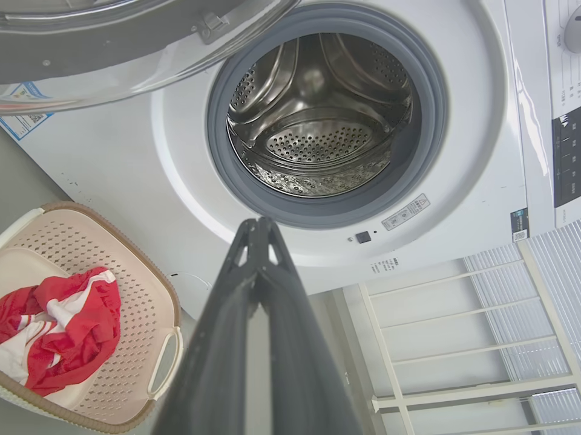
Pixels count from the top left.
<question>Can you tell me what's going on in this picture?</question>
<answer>A dark gripper is in front of an open, empty front-loading washing machine, with a basket of red and white cloth off to the left and a white rack at the lower right.</answer>
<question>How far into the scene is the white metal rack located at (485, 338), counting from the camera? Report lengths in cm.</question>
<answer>185.9</answer>
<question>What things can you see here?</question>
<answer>Washing machine, laundry basket, red and white cloth, white rack, gripper</answer>
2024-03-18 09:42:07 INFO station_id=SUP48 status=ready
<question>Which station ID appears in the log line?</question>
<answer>The station ID in the log is SUP48.</answer>
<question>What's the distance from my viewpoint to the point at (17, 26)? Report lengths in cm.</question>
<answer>19.3</answer>
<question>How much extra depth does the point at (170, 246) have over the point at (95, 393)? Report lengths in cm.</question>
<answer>13.1</answer>
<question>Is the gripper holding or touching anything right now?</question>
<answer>No, nothing visible</answer>
